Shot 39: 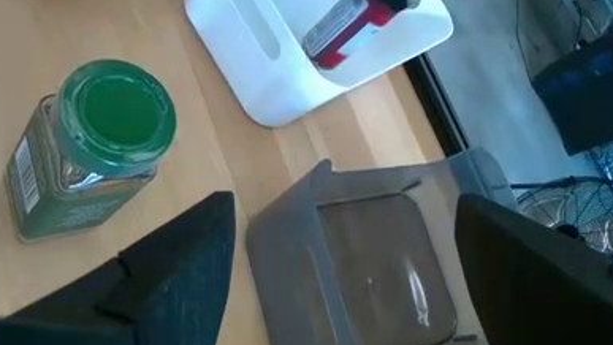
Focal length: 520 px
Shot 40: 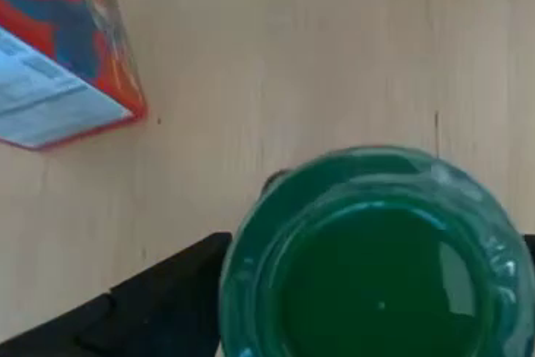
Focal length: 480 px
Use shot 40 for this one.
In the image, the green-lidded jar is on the right.
